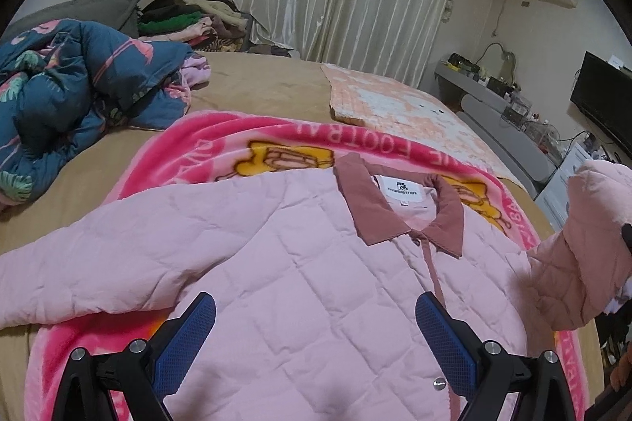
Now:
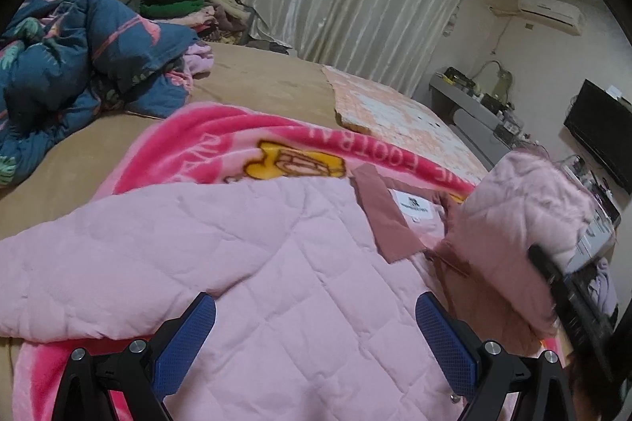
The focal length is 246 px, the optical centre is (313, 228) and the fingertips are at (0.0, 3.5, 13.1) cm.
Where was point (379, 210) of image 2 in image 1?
[360, 195]
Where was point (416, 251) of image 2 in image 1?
[400, 233]
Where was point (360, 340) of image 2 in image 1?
[332, 319]
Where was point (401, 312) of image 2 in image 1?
[379, 293]
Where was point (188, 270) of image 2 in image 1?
[172, 255]
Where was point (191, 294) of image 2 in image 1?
[173, 274]
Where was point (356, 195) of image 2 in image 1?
[338, 183]
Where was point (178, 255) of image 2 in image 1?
[165, 243]
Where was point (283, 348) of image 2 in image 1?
[252, 323]
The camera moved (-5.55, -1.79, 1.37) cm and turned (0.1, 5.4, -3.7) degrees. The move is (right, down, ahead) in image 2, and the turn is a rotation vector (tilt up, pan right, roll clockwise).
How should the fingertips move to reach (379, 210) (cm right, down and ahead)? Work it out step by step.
Match in image 1: (360, 195)
Lens distortion: small
Corrected for the turn = (360, 195) rotated by (-0.1, -5.4, 3.7) degrees = (338, 198)
Shift in x = 338 - 379 = -41 px
Pixels from centre = 338 - 313 = 25 px
Depth = (focal length * move right - pixels from centre * move ahead) / shift = (246 * (-5.55) - 25 * 1.37) / (-41) = (-1365.3 - 34.25) / (-41) = -1399.55 / (-41) = 34.1 cm
Right of the camera: about 9.4 cm
Down from the camera: about -2.7 cm
Offset = (right, down, depth) - fingertips = (9.4, -2.7, 34.1) - (0.0, 3.5, 13.1) = (9.4, -6.2, 21.0) cm
If I closed now, would that point be between the fingertips? no
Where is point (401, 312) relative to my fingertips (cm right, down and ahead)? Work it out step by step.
Match in image 1: (379, 293)
Lens distortion: too large to triangulate
Estimated depth: about 25.3 cm
Right of the camera: about 9.9 cm
Down from the camera: about 9.5 cm
Offset = (right, down, depth) - fingertips = (9.9, 9.5, 25.3) - (0.0, 3.5, 13.1) = (9.9, 6.0, 12.2) cm
If I closed now, would that point be between the fingertips? no
